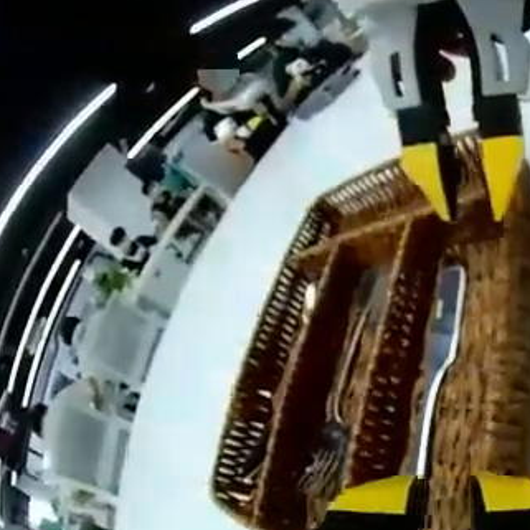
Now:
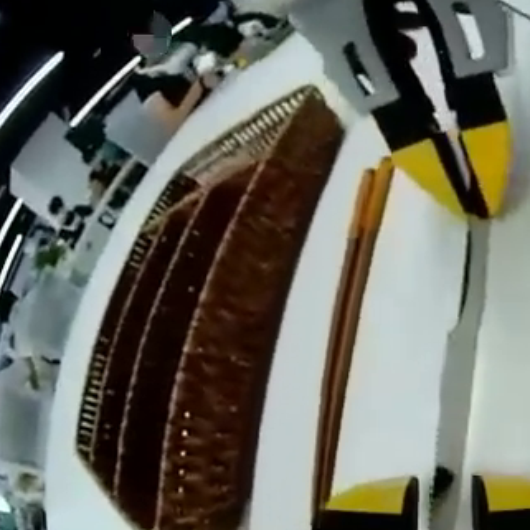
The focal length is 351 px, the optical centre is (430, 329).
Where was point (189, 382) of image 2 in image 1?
[499, 431]
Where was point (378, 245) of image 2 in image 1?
out of view
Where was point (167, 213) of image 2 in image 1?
[335, 243]
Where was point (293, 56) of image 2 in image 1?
hidden
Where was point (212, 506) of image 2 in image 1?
out of view
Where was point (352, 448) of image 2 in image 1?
out of view
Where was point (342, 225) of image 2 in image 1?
out of view
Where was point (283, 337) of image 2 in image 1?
out of view
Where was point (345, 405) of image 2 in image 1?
out of view
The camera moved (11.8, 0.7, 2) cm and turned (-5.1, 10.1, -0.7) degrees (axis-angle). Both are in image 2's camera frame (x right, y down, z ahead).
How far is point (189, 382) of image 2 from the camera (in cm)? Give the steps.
Same point in image 1: (499, 431)
Lens distortion: too large to triangulate
Depth by eye ≈ 13.7 cm
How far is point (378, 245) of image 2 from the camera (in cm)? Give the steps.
Same point in image 1: out of view, so can't triangulate
Depth by eye ≈ 18.4 cm
